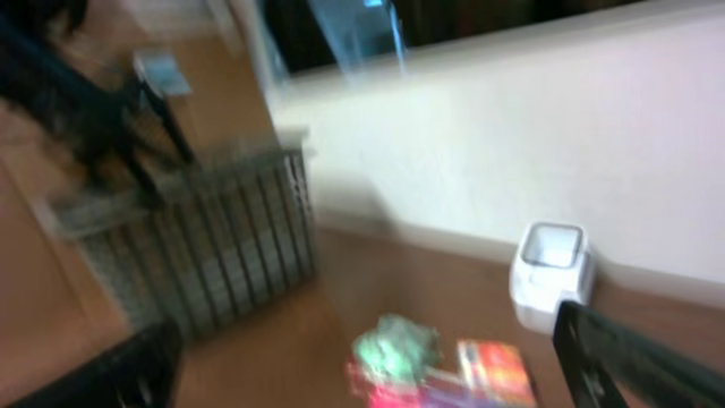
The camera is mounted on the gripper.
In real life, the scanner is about 6.5 inches long.
